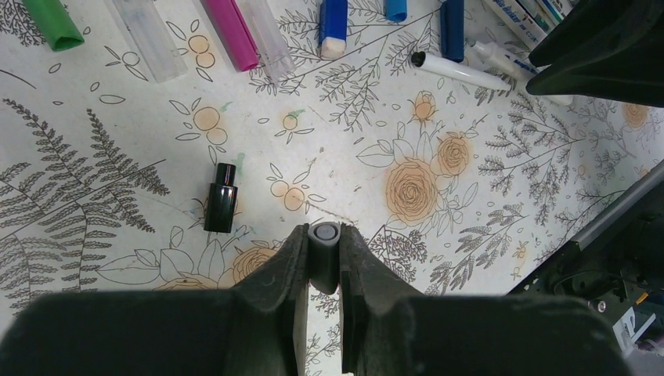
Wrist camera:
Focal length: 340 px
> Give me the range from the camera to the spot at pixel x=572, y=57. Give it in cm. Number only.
19.2
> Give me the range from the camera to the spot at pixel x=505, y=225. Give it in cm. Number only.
24.8
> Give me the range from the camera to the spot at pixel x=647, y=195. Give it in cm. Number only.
31.1
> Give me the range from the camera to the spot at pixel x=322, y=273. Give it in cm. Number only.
12.9
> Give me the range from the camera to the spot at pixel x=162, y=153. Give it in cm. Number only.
16.0
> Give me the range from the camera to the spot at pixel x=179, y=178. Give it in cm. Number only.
16.3
